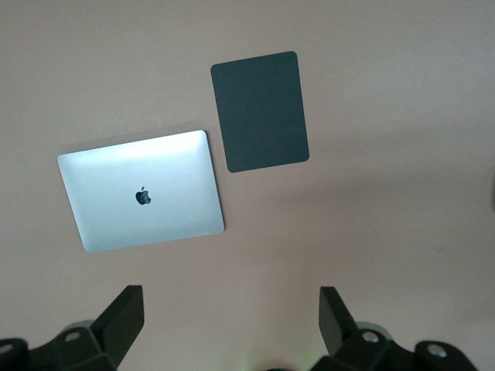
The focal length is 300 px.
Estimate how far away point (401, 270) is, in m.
0.647
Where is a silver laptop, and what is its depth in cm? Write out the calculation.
Position in the image: (143, 192)
Edge pixels: (71, 206), (214, 180)
Apparent size = sqrt((214 - 71)^2 + (206 - 180)^2) = 145 px
Physical size: about 30.5 cm
Depth = focal length * physical size / apparent size = 300 * 30.5 / 145 = 63.1 cm
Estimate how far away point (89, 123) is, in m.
0.588
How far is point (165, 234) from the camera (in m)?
0.630
